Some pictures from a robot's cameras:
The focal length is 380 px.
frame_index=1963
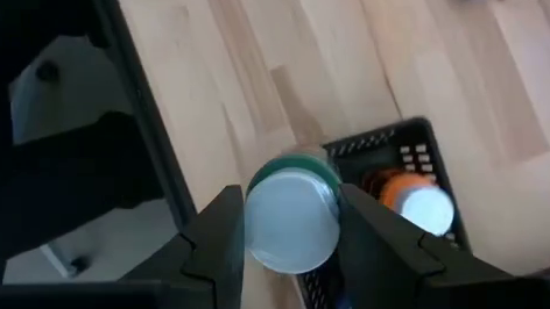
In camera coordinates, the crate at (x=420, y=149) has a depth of 262 millimeters.
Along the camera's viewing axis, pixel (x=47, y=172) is 538 millimeters out.
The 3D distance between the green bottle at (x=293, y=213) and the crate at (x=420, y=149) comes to 192 millimeters.
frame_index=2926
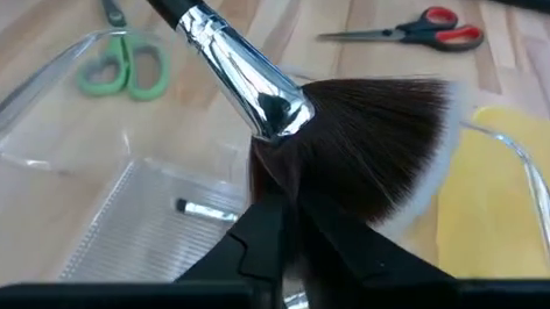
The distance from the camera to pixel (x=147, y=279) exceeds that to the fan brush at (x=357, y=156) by 117 millimeters.
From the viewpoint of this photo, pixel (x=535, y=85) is 403 millimeters away.
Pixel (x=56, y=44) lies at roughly 336 millimeters from the camera.
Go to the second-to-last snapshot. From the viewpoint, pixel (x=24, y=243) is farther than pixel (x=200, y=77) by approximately 251 millimeters.
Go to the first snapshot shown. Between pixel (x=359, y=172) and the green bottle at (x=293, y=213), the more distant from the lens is pixel (x=359, y=172).
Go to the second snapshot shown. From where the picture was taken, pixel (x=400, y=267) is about 63 millimeters away.
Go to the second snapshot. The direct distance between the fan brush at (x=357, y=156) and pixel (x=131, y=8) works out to 362 millimeters.
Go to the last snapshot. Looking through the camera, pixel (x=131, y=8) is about 385 millimeters away.
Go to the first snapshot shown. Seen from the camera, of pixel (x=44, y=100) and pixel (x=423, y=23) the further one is pixel (x=44, y=100).
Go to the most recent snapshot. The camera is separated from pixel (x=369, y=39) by 411 millimeters.
